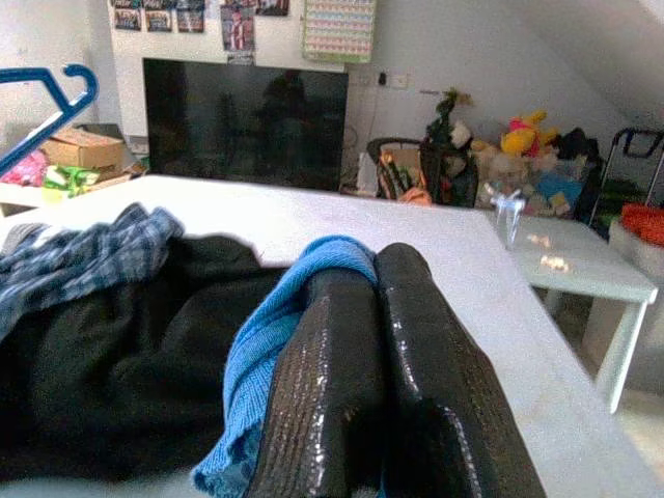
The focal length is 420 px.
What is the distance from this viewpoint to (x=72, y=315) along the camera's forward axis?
0.281 meters

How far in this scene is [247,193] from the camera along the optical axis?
0.894 metres

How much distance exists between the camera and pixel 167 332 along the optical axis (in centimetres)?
28.7

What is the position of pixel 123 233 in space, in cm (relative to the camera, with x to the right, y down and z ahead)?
(-18.5, -1.0, 37.8)

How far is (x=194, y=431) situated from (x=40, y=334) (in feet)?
0.381

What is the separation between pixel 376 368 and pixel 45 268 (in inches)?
13.38

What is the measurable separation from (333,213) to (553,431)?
56.0 centimetres

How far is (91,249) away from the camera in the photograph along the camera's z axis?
34.7 centimetres

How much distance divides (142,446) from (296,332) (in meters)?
0.220

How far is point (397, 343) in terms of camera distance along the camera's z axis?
64mm

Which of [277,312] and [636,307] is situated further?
[636,307]

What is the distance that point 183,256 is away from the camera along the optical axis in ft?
1.194

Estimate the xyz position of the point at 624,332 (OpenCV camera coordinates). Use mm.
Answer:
(856, 255, 1226)

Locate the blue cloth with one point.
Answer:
(273, 347)

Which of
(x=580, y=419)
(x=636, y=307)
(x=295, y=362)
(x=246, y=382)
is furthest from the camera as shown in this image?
(x=636, y=307)

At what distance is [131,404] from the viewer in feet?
0.785

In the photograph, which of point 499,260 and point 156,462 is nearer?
point 156,462

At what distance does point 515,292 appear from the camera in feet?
1.795
